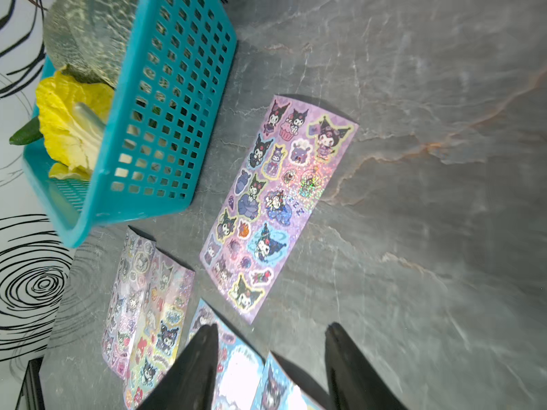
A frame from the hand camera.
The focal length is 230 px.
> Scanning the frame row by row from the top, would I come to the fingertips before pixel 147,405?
yes
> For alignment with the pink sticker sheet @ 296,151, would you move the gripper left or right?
right
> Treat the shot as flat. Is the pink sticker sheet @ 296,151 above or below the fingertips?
above
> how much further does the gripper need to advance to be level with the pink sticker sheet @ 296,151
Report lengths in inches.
approximately 4.9 inches
